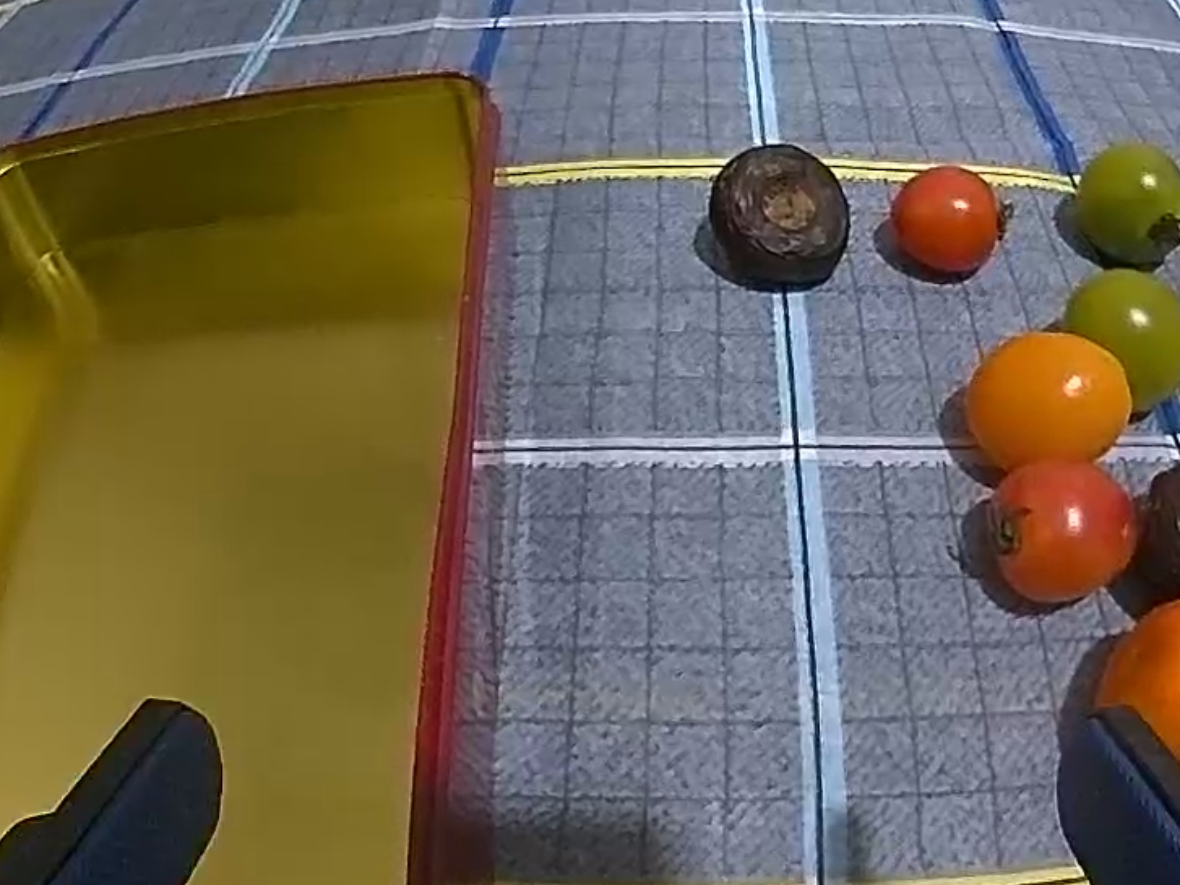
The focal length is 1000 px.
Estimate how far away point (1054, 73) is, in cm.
34.7
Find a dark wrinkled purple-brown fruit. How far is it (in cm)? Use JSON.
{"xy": [781, 215], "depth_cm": 26.5}
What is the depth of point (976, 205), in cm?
26.2
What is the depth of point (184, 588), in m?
0.224
